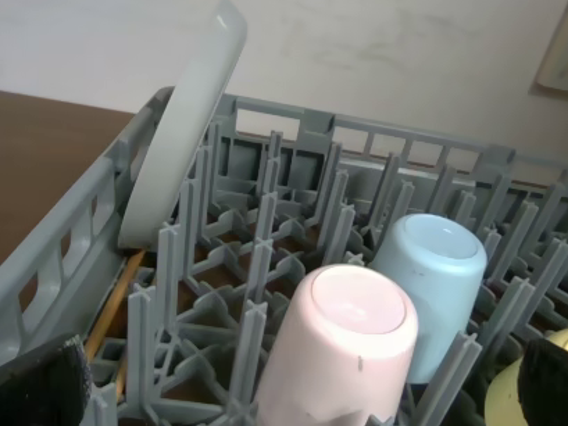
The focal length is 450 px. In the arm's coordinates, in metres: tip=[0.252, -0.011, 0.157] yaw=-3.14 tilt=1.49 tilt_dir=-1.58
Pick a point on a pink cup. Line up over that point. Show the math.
Pink cup: at (335, 373)
Going straight down, the gripper lands: below the image
Error right in the image ≈ 0.027 m
Error up in the image ≈ 0.060 m
Image right, in the arm's axes = (cos(yaw), sin(yaw)) = (cos(-3.14), sin(-3.14)) = (-1.000, -0.002)
Image up, in the arm's axes = (-sin(yaw), cos(yaw)) = (0.002, -1.000)
Move = error right × image right + error up × image up = 0.027 × (-1.000, -0.002) + 0.060 × (0.002, -1.000) = (-0.027, -0.060) m
Target = tip + move = (0.252, -0.011) + (-0.027, -0.060) = (0.225, -0.071) m
Distance to move = √((-0.027)² + (-0.060)²) = 0.066 m
Lined up before the move (within 0.02 m)? 0.066 ≥ 0.02, so no
